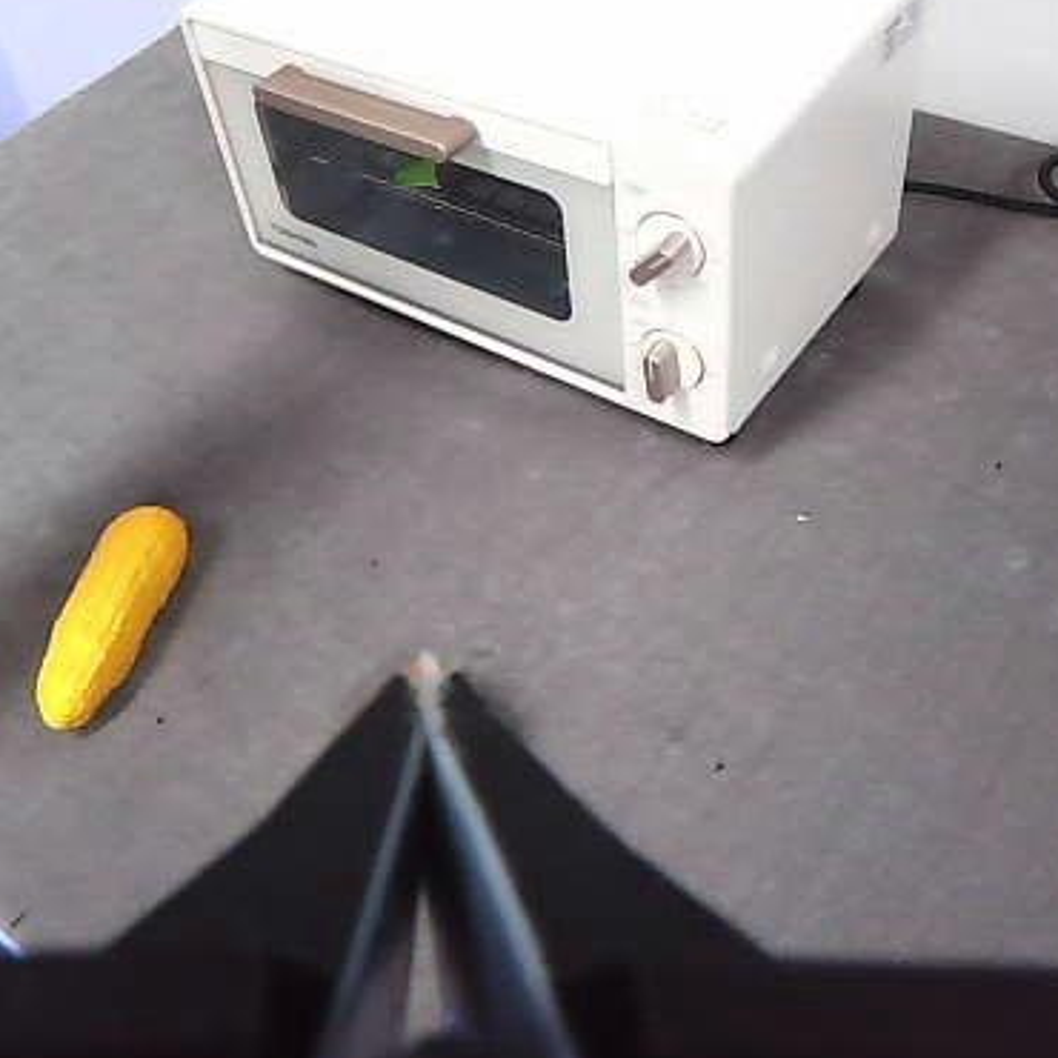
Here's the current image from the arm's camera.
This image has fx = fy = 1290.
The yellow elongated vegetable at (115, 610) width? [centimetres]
4.7 centimetres wide.
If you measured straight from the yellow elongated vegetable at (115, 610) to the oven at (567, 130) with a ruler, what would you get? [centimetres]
It's about 33.0 centimetres.
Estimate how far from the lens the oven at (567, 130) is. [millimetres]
The camera is 611 millimetres from the oven at (567, 130).
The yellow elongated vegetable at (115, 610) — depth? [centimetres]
Maybe 66.3 centimetres.
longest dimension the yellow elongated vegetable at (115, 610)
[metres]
Probably 0.130 metres.
